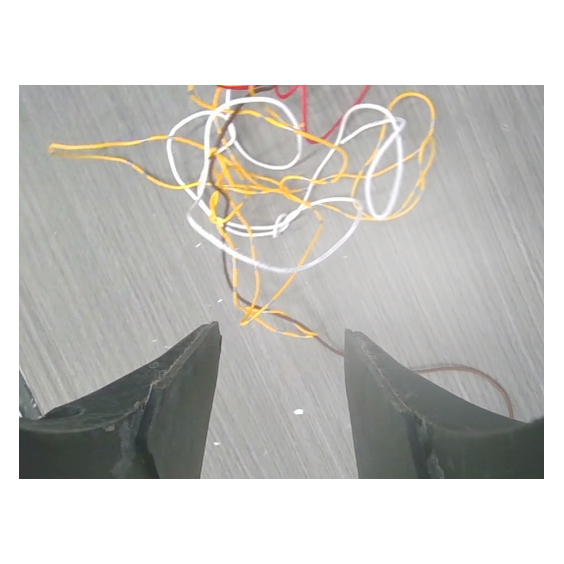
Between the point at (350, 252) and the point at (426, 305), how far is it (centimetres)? approx. 4.8 centimetres
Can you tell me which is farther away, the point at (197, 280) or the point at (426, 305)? the point at (197, 280)
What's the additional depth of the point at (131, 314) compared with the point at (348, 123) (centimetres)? approx. 5.9 centimetres
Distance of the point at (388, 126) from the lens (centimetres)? approx. 20.9 centimetres
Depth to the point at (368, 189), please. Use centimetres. approx. 21.7 centimetres
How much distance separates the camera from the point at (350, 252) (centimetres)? approx. 22.6 centimetres
